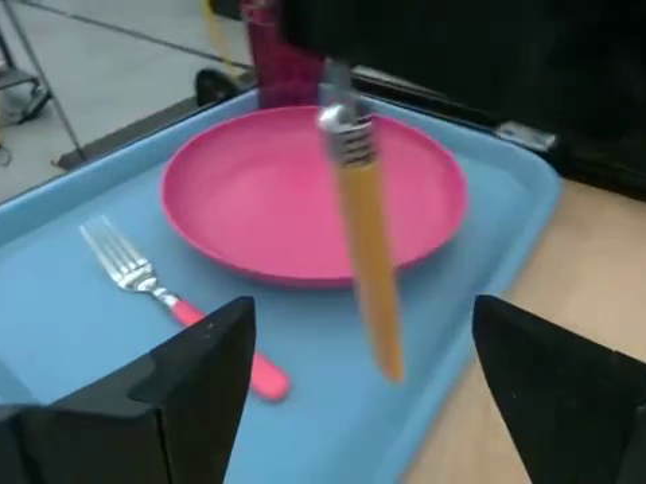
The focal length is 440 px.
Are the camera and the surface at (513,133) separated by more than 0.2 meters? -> yes
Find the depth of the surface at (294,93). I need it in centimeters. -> 46.5 centimeters
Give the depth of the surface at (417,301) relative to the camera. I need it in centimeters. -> 30.8 centimeters
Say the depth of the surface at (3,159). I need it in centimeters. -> 206.3 centimeters
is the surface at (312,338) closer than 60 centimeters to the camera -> yes
